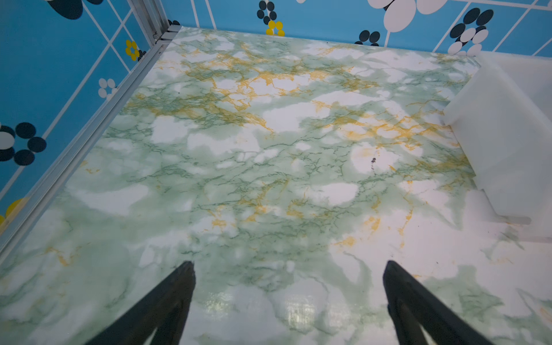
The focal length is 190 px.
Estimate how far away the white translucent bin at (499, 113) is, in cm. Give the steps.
Real span ≈ 17.0 cm
Opposite edges: (498, 53), (498, 214)
Apparent span = 214 - 53 = 161 px
Depth = focal length * real span / apparent span = 190 * 17.0 / 161 = 20.1 cm
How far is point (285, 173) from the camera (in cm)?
21.6
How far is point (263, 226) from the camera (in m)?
0.186
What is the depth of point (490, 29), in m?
0.380
